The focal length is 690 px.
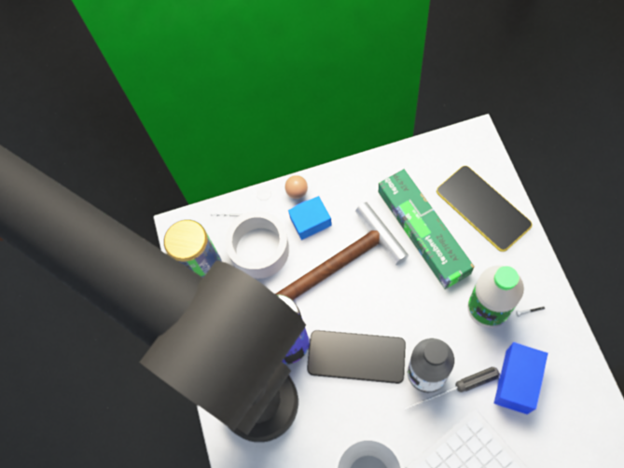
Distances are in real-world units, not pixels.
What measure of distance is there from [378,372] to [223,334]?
1.886 feet

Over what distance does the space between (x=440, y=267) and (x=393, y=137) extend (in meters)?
0.80

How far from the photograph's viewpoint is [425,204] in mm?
1078

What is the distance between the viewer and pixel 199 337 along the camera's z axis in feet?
1.57

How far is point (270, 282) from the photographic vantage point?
108.8 cm

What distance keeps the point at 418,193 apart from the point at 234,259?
30.4 centimetres

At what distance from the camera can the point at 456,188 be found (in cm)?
111.7

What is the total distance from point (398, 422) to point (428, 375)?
122 millimetres

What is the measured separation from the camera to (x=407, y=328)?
41.17 inches

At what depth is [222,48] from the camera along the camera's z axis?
4.179 ft

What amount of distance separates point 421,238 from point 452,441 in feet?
0.98

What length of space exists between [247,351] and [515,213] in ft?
2.36

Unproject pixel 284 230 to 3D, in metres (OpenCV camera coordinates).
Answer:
(-0.043, -0.005, 1.068)

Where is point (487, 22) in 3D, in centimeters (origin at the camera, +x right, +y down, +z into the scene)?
(52.8, -63.7, 210.2)

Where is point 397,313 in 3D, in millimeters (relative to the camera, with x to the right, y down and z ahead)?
(130, 121, 1055)

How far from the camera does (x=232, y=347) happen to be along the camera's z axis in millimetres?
480

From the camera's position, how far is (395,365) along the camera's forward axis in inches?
40.08

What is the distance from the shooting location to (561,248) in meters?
1.82
